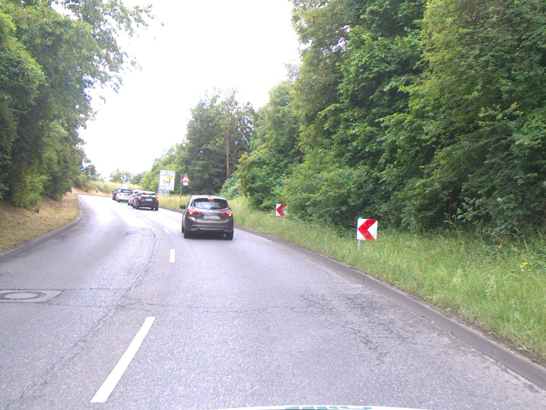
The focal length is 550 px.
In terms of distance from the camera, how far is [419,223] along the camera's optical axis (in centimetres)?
1437

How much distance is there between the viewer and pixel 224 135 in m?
66.4

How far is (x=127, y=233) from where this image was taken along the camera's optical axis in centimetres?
2064

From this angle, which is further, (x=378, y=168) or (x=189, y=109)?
(x=189, y=109)

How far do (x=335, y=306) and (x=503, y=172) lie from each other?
4.76 meters

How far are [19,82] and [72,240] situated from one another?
555 centimetres

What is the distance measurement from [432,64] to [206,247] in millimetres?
8752

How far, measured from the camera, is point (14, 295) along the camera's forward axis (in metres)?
8.59

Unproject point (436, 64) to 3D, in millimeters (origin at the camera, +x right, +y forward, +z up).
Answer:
(3387, 11249, 2771)

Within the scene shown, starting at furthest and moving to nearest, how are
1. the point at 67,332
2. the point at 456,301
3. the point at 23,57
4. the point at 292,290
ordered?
the point at 23,57 > the point at 292,290 > the point at 456,301 > the point at 67,332

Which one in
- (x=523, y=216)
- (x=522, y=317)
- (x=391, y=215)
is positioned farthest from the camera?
(x=391, y=215)

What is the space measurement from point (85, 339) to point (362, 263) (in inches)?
259

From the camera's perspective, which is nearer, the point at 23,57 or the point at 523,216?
the point at 523,216

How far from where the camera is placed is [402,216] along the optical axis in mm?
15438

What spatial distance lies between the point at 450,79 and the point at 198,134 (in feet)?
195

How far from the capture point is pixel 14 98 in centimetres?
1510

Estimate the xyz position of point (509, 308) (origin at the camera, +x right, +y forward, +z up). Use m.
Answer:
(2.59, 5.91, -1.07)

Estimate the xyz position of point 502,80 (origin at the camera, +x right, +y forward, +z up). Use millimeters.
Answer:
(4278, 10090, 2222)

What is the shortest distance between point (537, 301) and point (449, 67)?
6719 millimetres

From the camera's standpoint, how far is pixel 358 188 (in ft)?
57.1

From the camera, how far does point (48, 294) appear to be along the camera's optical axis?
28.7 ft

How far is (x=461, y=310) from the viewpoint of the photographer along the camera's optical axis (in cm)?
681
